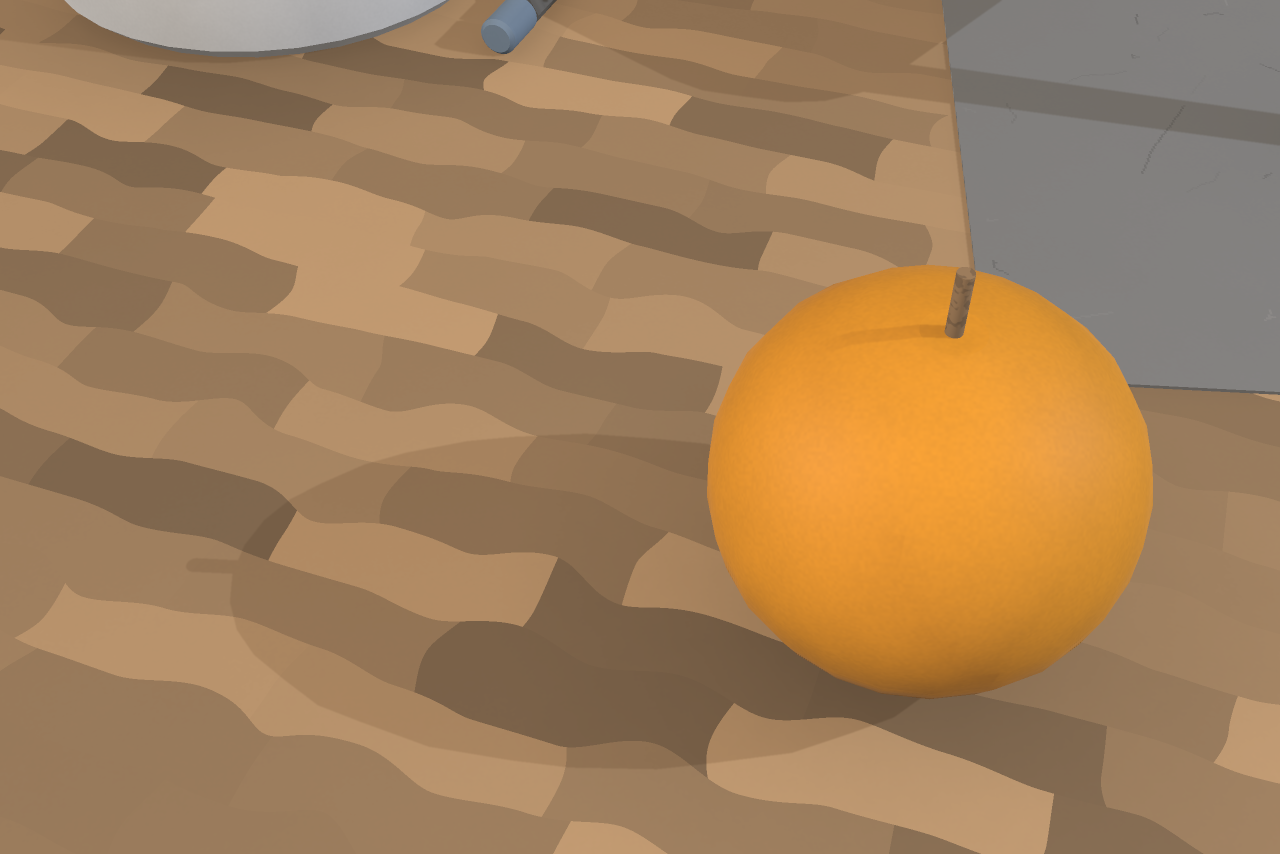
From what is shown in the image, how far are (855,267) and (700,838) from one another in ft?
0.426

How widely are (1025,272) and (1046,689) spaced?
9.9cm

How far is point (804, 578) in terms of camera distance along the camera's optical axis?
19.0 centimetres

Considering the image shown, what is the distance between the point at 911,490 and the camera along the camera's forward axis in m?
0.181

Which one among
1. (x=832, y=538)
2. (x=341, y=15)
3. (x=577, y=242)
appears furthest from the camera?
(x=341, y=15)

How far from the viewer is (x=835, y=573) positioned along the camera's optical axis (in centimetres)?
18.6

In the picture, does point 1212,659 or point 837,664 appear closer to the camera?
point 837,664

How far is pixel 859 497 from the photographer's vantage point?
0.600 ft

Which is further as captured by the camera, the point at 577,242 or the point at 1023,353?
the point at 577,242

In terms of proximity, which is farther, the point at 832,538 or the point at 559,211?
the point at 559,211

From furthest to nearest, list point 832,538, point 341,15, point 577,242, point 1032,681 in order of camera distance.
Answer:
point 341,15 → point 577,242 → point 1032,681 → point 832,538

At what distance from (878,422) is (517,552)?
79 millimetres

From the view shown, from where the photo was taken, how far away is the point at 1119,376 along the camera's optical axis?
19.8 cm

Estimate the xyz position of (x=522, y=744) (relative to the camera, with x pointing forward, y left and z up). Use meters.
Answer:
(0.214, 0.018, -0.047)

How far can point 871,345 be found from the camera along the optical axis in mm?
190

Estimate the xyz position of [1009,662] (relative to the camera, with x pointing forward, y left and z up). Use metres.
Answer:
(0.191, -0.049, -0.031)

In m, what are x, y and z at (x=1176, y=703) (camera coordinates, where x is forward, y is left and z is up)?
(0.219, -0.082, -0.042)

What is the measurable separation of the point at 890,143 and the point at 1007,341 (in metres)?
0.140

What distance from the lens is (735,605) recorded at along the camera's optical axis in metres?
0.232

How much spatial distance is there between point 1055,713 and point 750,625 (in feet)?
0.158

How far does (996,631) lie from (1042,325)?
4.2 cm

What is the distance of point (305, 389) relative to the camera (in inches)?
10.50

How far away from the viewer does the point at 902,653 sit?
0.190 m
